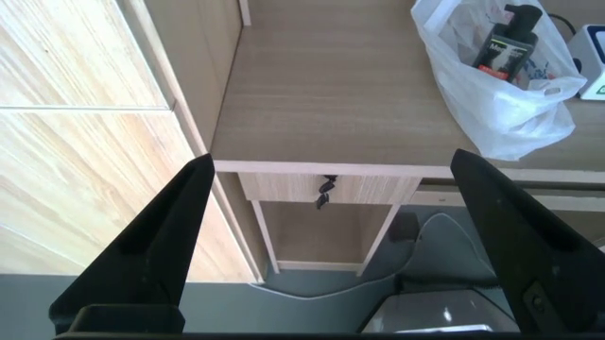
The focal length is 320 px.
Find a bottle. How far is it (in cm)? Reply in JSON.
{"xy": [509, 45], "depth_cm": 43.4}
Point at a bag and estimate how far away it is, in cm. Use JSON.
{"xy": [511, 116], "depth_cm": 36.9}
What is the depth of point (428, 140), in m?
0.454
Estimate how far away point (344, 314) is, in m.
0.975
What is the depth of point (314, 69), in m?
0.538
